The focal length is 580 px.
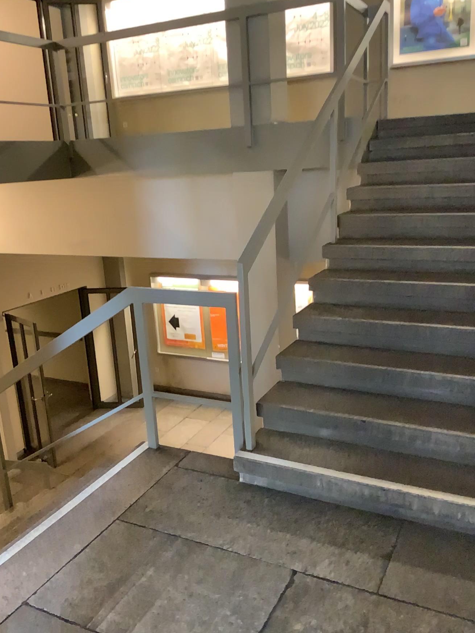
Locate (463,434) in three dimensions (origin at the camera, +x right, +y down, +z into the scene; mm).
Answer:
(1024, 539, 2630)

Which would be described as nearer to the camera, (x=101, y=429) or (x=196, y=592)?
(x=196, y=592)

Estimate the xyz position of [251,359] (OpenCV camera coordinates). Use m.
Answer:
(0.07, 0.21, 2.89)

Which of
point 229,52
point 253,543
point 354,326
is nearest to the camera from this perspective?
point 253,543

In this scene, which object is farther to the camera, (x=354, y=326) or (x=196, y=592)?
(x=354, y=326)

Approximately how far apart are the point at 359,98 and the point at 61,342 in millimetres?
3006

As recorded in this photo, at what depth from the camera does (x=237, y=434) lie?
9.50ft

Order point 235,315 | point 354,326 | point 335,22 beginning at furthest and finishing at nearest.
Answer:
point 335,22
point 354,326
point 235,315

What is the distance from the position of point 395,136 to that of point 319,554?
137 inches

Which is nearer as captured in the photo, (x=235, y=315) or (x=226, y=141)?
(x=235, y=315)

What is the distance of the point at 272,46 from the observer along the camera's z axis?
455cm

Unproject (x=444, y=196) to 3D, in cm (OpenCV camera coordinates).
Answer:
(143, -83, 400)

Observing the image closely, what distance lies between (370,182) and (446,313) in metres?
1.55

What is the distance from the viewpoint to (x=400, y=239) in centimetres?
377

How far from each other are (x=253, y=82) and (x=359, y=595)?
389 centimetres

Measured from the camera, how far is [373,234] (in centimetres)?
389

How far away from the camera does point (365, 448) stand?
275 centimetres

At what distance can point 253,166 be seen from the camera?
15.2ft

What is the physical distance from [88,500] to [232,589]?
933mm

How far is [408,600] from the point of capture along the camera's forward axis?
2.06 metres

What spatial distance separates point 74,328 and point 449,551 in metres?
2.23

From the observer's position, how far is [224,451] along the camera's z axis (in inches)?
122

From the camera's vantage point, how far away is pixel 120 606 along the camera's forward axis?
2.10m
